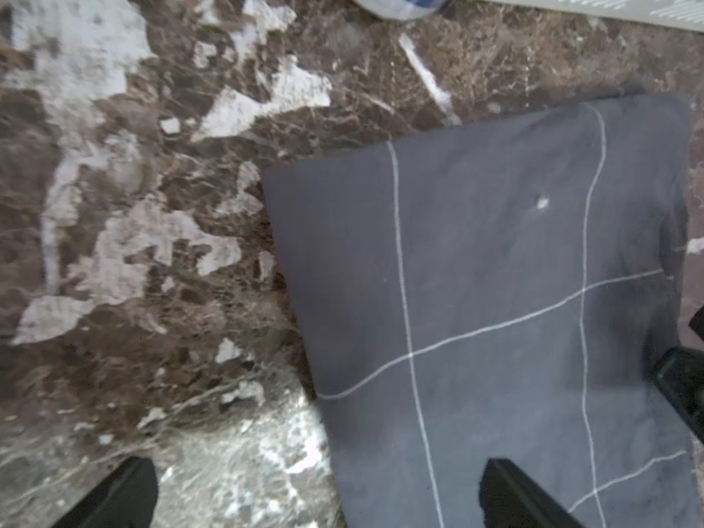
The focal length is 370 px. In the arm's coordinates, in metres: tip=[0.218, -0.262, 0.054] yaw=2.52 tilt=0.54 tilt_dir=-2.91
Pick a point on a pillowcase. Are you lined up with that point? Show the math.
Pillowcase: pixel (488, 310)
Where the gripper would land: (277, 409)
Offset right in the picture ≈ 0.077 m
Offset up in the picture ≈ 0.032 m
Picture right, in the arm's axes = (cos(yaw), sin(yaw)) = (cos(2.52), sin(2.52)) = (-0.813, 0.582)
Picture up, in the arm's axes = (-sin(yaw), cos(yaw)) = (-0.582, -0.813)
Move = offset right · picture right + offset up · picture up = 0.077 · (-0.813, 0.582) + 0.032 · (-0.582, -0.813) = (-0.081, 0.019) m
Goal = tip + move = (0.218, -0.262) + (-0.081, 0.019) = (0.137, -0.243) m
Distance to move = √((-0.081)² + 0.019²) = 0.083 m
Lined up (within 0.02 m)? 0.083 ≥ 0.02, so no
